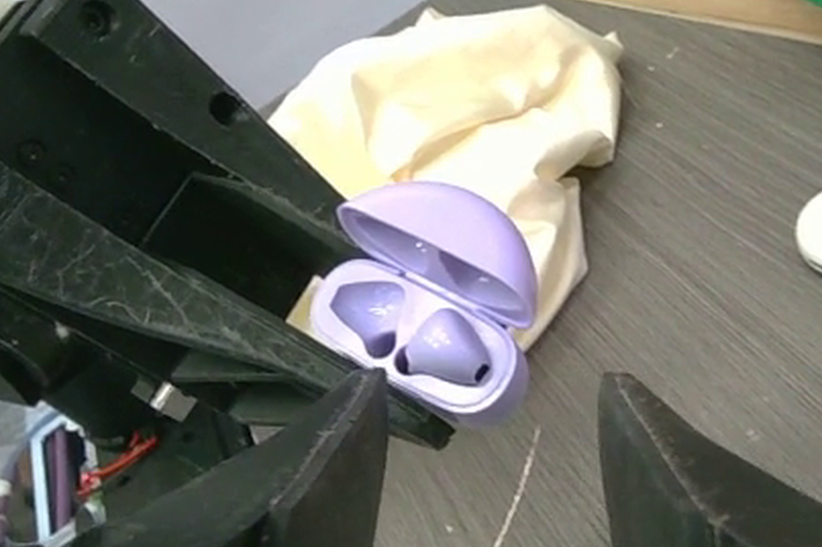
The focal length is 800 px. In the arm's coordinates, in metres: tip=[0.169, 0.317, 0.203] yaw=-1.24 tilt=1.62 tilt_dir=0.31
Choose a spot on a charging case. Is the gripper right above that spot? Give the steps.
Charging case: pixel (443, 252)
Going straight down, the gripper lands at: (497, 399)
Gap right in the image ≈ -0.004 m
Gap up in the image ≈ 0.022 m
Image right, in the arm's axes = (cos(yaw), sin(yaw)) = (cos(-1.24), sin(-1.24)) = (0.325, -0.946)
Image up, in the arm's axes = (-sin(yaw), cos(yaw)) = (0.946, 0.325)
Move = gap right · image right + gap up · image up = -0.004 · (0.325, -0.946) + 0.022 · (0.946, 0.325) = (0.020, 0.011) m
Goal = tip + move = (0.169, 0.317) + (0.020, 0.011) = (0.189, 0.328) m
Length of the move = √(0.020² + 0.011²) = 0.023 m
Lined up (within 0.02 m)? 0.023 ≥ 0.02, so no
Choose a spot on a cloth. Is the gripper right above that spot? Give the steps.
Cloth: pixel (488, 105)
Going straight down, the gripper lands at: (497, 399)
Gap right in the image ≈ -0.049 m
Gap up in the image ≈ 0.288 m
Image right, in the arm's axes = (cos(yaw), sin(yaw)) = (cos(-1.24), sin(-1.24)) = (0.325, -0.946)
Image up, in the arm's axes = (-sin(yaw), cos(yaw)) = (0.946, 0.325)
Move = gap right · image right + gap up · image up = -0.049 · (0.325, -0.946) + 0.288 · (0.946, 0.325) = (0.257, 0.140) m
Goal = tip + move = (0.169, 0.317) + (0.257, 0.140) = (0.426, 0.457) m
Length of the move = √(0.257² + 0.140²) = 0.293 m
Lined up (within 0.02 m)? 0.293 ≥ 0.02, so no
